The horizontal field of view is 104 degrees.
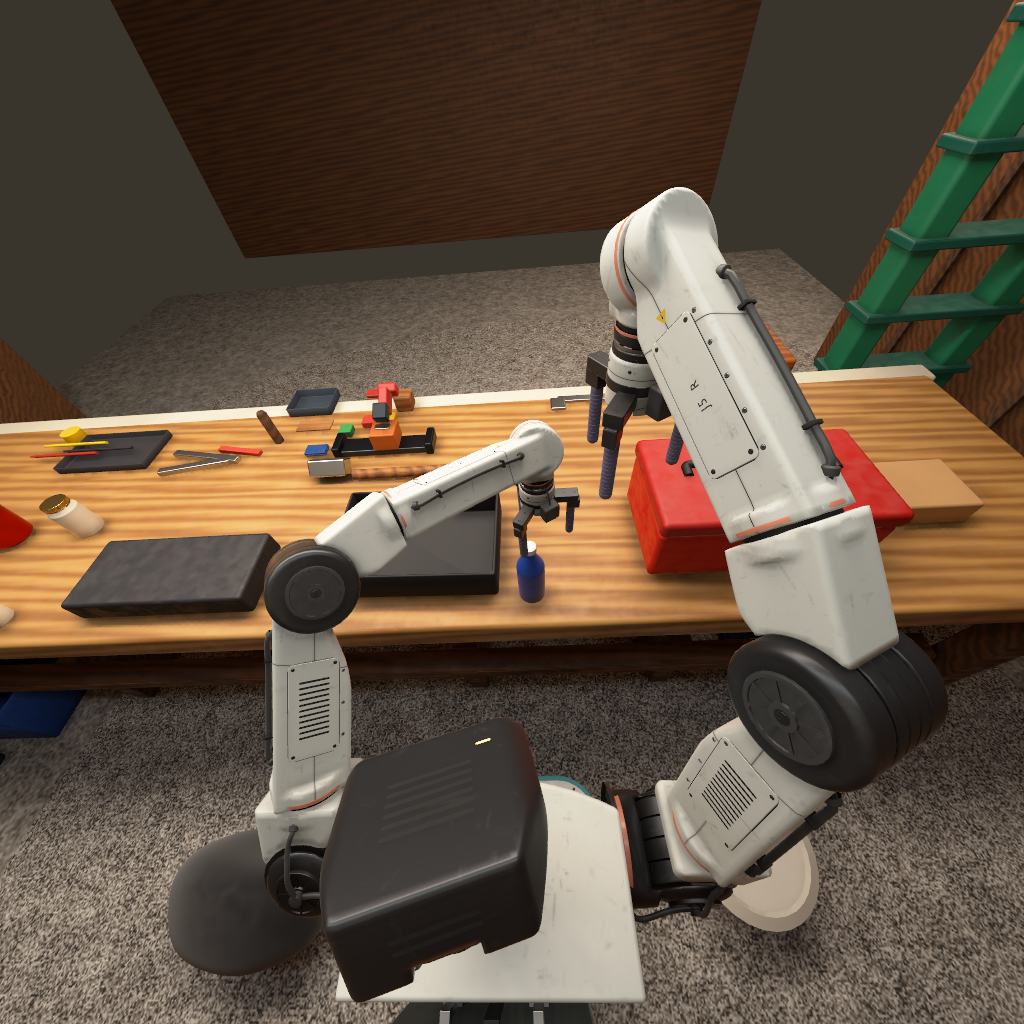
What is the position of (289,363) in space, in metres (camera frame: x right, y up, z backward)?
(-2.130, 1.422, -3.822)

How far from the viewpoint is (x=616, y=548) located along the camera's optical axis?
115.2 cm

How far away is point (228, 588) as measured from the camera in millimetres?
1060

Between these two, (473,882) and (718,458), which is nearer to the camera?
(473,882)

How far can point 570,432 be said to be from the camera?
4.878 feet

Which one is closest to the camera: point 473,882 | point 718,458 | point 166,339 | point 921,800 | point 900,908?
point 473,882

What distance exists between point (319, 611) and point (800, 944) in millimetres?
1886

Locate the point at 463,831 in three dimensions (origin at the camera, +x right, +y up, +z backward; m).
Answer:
(-0.029, -0.193, -0.241)

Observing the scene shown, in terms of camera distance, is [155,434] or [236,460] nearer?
[236,460]

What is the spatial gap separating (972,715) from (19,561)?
3.540m

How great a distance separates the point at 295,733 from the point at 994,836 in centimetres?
233.3

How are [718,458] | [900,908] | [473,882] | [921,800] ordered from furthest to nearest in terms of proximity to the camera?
[921,800]
[900,908]
[718,458]
[473,882]

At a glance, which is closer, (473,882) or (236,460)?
(473,882)

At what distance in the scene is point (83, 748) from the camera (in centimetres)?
178.3

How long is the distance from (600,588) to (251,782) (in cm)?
170.9

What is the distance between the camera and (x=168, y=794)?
5.414ft

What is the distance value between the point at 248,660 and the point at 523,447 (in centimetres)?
153.2

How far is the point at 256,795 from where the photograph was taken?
64.07 inches

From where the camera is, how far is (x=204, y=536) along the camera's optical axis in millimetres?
1183

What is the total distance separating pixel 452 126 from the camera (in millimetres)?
4774

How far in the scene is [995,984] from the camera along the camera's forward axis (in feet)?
3.932

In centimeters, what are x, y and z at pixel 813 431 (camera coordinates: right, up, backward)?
(21.9, 5.9, -29.0)

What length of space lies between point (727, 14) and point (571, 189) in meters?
2.048
